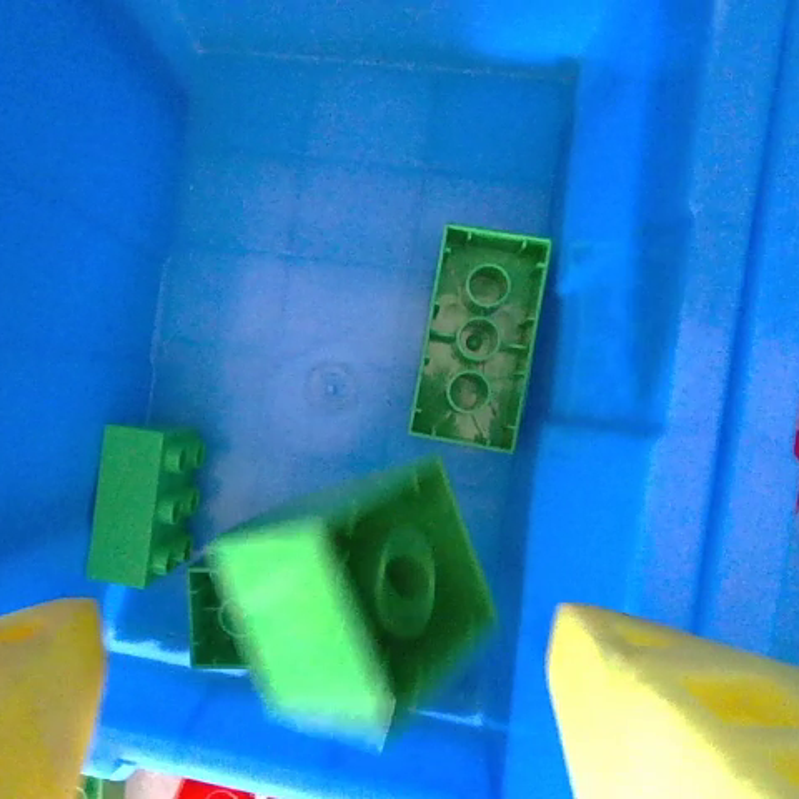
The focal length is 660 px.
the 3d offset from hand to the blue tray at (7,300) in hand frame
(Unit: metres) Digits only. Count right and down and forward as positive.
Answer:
(-0.071, -0.027, 0.070)
